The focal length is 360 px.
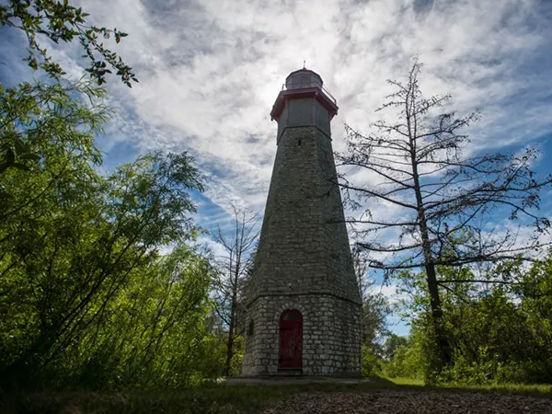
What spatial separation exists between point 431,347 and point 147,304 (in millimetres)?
8685

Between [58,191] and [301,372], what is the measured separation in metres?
8.76

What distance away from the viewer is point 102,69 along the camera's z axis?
3.55 meters

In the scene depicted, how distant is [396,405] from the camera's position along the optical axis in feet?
17.2

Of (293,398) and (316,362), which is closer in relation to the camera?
(293,398)

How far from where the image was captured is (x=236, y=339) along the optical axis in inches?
687

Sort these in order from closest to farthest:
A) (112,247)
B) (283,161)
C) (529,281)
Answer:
1. (112,247)
2. (529,281)
3. (283,161)

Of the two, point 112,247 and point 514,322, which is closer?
point 112,247

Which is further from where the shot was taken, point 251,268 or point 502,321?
point 251,268

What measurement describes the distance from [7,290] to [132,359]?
195 cm

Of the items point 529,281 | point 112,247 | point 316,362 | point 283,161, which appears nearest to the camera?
point 112,247

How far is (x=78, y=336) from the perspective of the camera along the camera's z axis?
18.0 ft

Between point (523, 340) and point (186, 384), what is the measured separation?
775cm

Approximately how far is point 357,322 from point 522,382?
587cm

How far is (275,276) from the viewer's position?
1229cm

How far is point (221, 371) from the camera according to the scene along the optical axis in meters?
14.9

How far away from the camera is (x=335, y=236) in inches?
518

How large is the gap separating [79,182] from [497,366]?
965 cm

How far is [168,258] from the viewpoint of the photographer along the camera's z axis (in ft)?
25.1

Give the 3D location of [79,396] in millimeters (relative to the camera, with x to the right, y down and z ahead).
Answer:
(-2011, 1955, 3913)

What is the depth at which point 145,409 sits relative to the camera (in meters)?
3.95

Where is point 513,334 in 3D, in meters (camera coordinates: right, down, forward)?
(5.88, 3.15, 8.27)

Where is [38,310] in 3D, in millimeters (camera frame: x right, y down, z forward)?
(-3117, 1368, 5060)
